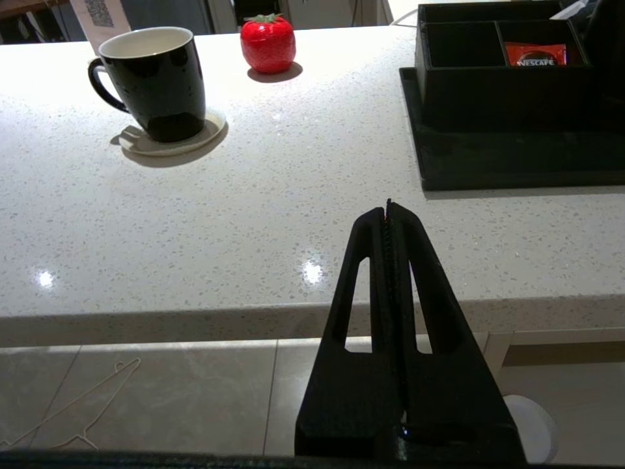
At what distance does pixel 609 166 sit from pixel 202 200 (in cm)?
35.4

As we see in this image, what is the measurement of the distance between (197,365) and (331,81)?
3.102 ft

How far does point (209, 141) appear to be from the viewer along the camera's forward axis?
0.459 m

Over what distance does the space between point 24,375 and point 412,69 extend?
1365 mm

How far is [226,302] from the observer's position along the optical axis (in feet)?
0.947

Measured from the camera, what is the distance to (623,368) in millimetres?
1025

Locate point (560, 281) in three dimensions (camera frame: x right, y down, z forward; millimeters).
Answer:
(166, 31, 264)

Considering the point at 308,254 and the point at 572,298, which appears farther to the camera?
the point at 308,254

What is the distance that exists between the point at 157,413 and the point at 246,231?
38.92 inches

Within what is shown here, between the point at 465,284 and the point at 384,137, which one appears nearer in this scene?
the point at 465,284

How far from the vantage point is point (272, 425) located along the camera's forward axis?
1066mm

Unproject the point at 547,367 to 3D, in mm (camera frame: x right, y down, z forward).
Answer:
(635, 359, 1064)

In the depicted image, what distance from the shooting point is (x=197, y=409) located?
1.125m

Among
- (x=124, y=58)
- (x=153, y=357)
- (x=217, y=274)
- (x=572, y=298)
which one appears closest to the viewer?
(x=572, y=298)

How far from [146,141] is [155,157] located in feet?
0.116

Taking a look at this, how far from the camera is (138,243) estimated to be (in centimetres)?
34.7

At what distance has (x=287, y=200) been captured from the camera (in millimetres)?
365

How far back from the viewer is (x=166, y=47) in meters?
0.454

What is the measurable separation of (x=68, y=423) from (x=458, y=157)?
1.237m

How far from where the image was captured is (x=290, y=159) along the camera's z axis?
0.414 m

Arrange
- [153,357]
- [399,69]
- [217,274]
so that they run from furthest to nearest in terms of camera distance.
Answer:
[153,357]
[399,69]
[217,274]

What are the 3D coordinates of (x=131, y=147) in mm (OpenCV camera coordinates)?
(-192, -93, 466)

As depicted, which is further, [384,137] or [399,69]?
[399,69]
